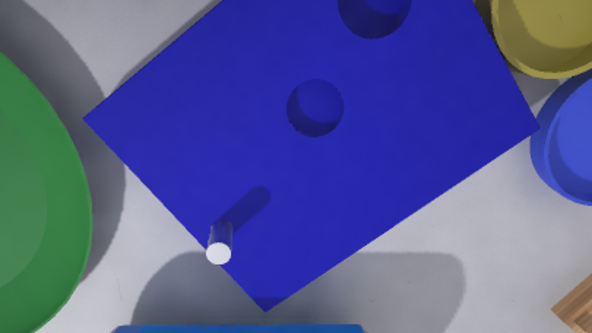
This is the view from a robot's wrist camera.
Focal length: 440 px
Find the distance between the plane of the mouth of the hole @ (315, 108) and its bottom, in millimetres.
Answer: 6
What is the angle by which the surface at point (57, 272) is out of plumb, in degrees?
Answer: 64
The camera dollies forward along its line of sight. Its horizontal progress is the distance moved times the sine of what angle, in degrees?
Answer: 18
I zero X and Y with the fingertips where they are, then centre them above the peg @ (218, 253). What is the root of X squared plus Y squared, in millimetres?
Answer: 17
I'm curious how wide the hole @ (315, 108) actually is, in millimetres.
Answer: 22
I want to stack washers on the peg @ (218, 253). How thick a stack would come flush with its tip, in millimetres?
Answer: 21
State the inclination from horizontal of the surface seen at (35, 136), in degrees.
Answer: 21
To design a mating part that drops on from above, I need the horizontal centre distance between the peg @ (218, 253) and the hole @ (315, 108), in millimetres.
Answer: 63
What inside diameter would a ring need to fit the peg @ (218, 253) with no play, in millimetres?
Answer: 9
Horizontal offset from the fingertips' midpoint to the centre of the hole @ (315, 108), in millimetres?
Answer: 52
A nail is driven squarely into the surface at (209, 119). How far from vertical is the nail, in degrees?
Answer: 0
